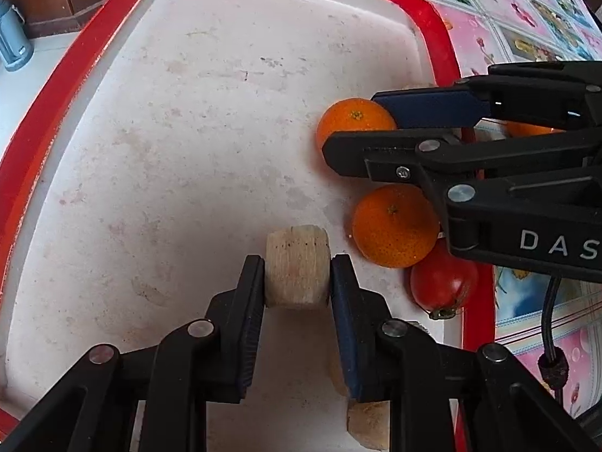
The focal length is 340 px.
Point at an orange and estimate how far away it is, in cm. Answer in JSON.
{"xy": [395, 225], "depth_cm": 12.1}
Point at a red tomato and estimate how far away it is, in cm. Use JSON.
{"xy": [441, 278], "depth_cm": 12.1}
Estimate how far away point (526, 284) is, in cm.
15.6
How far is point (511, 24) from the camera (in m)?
0.298
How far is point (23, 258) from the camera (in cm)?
10.1
